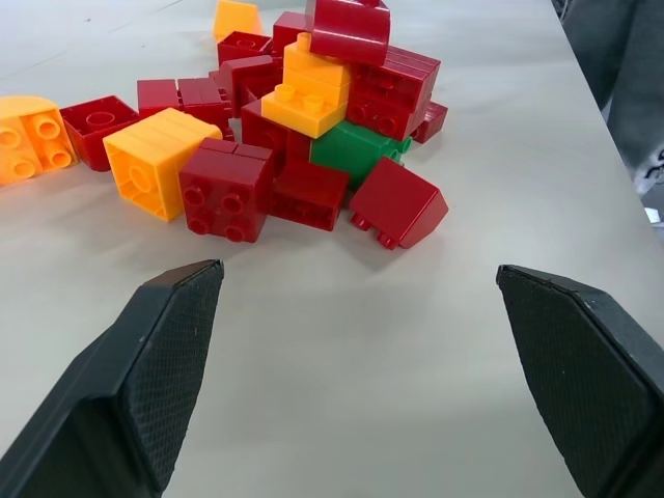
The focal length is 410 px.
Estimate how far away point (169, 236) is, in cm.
17.1
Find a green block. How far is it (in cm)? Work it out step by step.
Location: (352, 149)
Edge pixels: (350, 186), (365, 127)
Span in pixels = √((365 - 350)² + (186 - 127)²) = 61 px
Real span ≈ 2.8 cm
Distance from the camera = focal length × real span / span in pixels = 410 × 2.8 / 61 = 18.8 cm
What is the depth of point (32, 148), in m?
0.182
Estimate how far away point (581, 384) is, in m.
0.070
